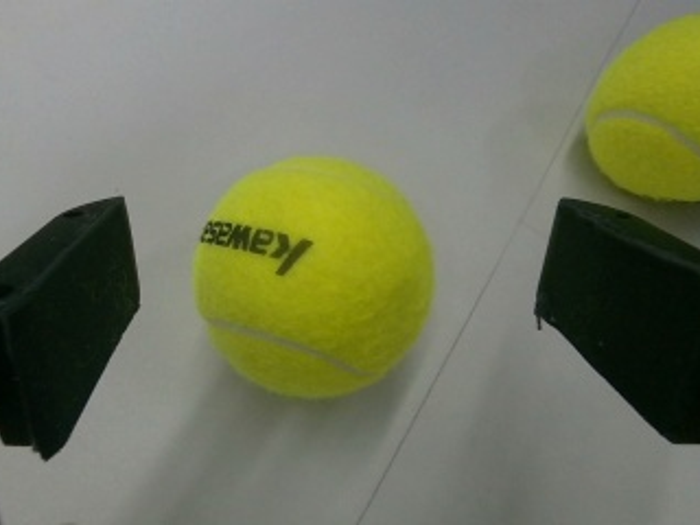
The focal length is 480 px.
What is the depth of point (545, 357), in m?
0.165
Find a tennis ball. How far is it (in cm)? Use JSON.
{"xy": [313, 272], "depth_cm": 10.4}
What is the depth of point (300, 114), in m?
0.206
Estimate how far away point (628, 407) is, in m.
0.159
